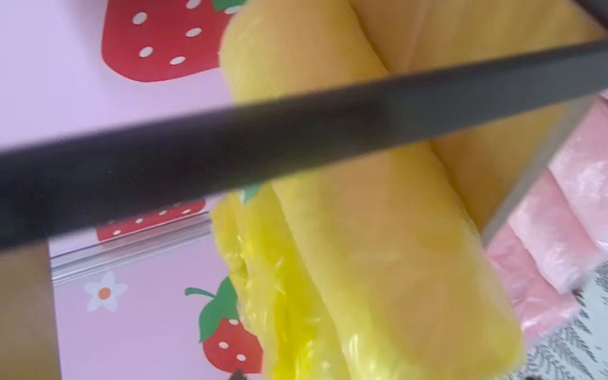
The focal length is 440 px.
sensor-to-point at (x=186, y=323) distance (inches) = 32
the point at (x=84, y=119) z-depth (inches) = 20
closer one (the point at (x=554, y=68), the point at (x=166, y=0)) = point at (x=554, y=68)
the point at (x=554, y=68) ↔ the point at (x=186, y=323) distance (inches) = 32
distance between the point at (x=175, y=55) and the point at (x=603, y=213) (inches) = 16
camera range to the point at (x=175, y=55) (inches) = 18
